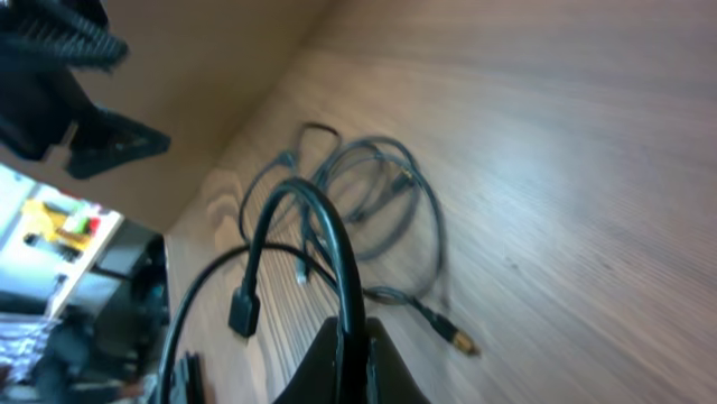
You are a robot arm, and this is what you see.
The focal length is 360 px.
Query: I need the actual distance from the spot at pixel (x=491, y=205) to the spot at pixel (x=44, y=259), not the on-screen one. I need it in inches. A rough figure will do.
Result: about 103 in
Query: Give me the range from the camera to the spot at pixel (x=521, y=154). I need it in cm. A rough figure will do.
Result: about 29 cm
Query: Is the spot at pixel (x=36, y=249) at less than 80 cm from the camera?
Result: no
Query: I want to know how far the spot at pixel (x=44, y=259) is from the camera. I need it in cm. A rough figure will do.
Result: about 207 cm
